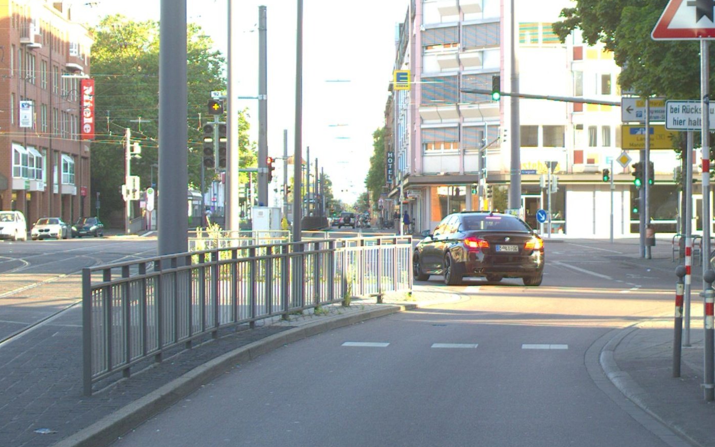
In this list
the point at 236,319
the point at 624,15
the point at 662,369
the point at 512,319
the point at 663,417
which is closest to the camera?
the point at 663,417

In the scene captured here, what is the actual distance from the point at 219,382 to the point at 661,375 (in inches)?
160

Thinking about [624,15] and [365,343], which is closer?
[365,343]

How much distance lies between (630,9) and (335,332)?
1060 inches

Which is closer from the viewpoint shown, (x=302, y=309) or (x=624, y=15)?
(x=302, y=309)

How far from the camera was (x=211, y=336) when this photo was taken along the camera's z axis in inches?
696

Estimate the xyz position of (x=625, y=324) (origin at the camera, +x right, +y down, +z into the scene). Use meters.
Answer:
(3.56, 1.33, 23.10)

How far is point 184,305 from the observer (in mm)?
16353

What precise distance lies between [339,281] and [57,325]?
395cm

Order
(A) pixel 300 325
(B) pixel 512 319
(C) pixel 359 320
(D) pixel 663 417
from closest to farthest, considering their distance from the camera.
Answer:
(D) pixel 663 417 → (A) pixel 300 325 → (C) pixel 359 320 → (B) pixel 512 319

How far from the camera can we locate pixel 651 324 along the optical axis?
22.9 m

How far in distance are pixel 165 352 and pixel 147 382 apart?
131 cm

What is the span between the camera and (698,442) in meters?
11.7

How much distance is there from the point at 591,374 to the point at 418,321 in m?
6.83

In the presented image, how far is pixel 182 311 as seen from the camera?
1624cm

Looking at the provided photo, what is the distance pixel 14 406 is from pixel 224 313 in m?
5.89

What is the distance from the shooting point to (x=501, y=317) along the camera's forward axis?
79.6 feet

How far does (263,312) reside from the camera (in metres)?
19.9

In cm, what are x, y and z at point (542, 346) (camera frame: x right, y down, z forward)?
(207, 137, 1951)

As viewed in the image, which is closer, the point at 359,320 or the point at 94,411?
the point at 94,411

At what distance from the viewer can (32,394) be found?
44.7 ft

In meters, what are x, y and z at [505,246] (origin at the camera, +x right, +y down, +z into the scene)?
(2.83, 0.45, 33.21)

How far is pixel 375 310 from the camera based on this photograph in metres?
23.6
